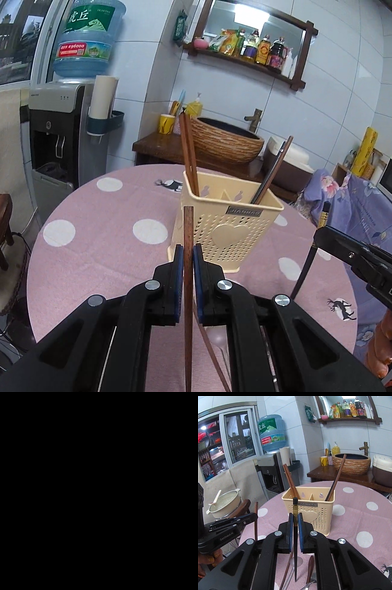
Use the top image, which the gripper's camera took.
Query: Work out how far the sink counter at pixel [227, 145] is from the camera's viewpoint. Roughly is fine.
Result: 75 cm
Query: Can you tell how far the cream utensil holder at pixel [229, 229] is from the camera? Roughly is fine.
Result: 24 cm
Query: Quick one: depth of pixel [166, 228]? Roughly is fine.
Result: 37 cm
Query: Under 6.2 cm from the camera, the brown chopstick at pixel [188, 229]?
Result: nope
Query: the depth at pixel [56, 107]? Roughly is fine.
Result: 48 cm
Query: Tell me how far into the scene pixel [214, 224] sits, measured from the camera. Roughly is fine.
Result: 23 cm
Query: farther from camera: pixel [266, 194] or pixel [75, 141]?
Result: pixel [75, 141]
Query: So how far away from us is pixel [258, 210] in this picture? Roughly is fine.
Result: 23 cm
